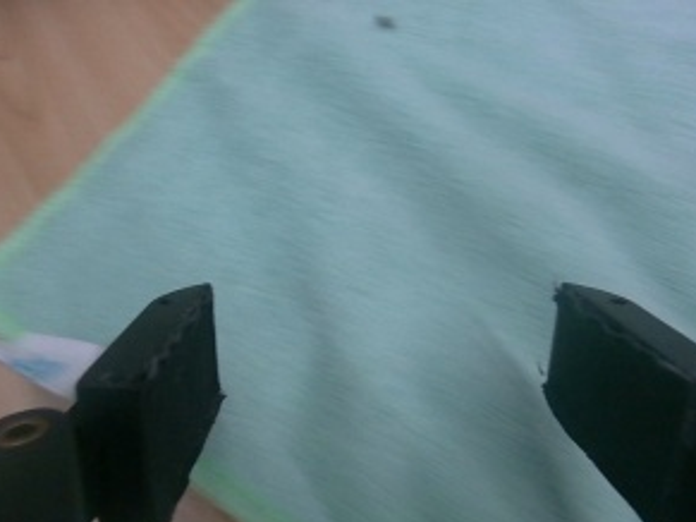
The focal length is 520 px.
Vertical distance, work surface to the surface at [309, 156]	0.0 cm
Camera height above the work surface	12.2 cm
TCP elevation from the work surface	1.9 cm
